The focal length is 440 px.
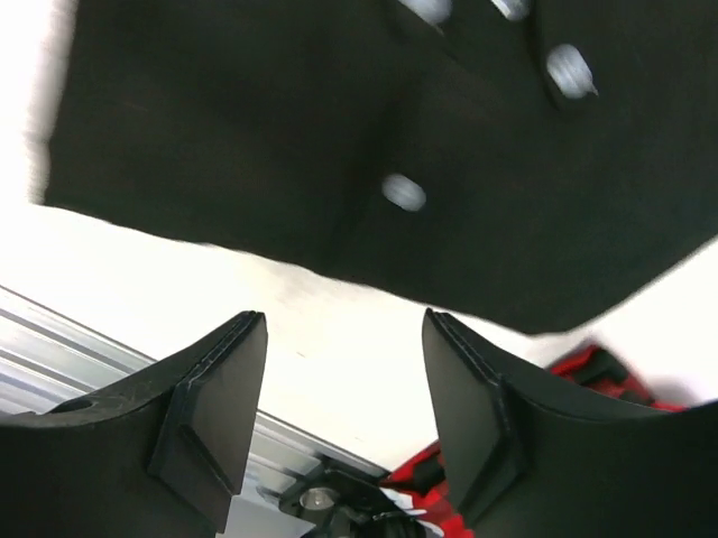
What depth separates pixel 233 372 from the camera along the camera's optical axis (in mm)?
111

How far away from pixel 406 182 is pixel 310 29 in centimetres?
6.9

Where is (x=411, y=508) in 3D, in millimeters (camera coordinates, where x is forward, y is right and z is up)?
(354, 44, -195)

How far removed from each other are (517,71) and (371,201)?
7.4 cm

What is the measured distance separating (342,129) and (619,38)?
0.106 m

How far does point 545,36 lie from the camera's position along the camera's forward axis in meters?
0.154

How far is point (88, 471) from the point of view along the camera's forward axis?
0.175 feet

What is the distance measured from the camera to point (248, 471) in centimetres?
33.5

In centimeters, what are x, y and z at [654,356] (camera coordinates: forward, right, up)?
(30.8, 21.0, -6.3)

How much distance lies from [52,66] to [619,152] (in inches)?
9.52

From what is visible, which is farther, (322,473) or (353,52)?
(322,473)

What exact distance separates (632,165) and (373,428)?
23.4 cm

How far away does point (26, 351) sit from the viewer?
0.257 metres

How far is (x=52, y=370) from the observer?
267mm

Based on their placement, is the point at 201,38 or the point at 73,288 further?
the point at 73,288

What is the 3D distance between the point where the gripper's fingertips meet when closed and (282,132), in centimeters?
7.7

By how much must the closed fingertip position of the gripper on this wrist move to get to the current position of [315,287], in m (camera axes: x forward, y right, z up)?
(0.103, -0.020, 0.007)

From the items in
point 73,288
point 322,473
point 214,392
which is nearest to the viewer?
point 214,392

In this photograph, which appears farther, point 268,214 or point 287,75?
point 268,214

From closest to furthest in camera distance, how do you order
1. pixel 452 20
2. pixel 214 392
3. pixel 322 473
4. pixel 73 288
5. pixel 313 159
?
pixel 214 392 → pixel 452 20 → pixel 313 159 → pixel 73 288 → pixel 322 473

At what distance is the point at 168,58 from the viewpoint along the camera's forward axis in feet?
0.506

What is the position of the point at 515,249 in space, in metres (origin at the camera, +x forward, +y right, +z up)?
(0.211, 0.076, 0.009)

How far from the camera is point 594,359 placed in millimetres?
285

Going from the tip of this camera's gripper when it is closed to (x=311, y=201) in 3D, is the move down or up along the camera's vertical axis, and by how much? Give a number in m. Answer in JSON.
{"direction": "up", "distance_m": 0.047}

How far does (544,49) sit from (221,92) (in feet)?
0.387

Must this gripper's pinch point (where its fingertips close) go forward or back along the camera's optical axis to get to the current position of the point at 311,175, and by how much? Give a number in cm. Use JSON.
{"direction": "forward", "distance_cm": 3.0}

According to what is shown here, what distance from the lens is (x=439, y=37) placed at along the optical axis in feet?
0.493
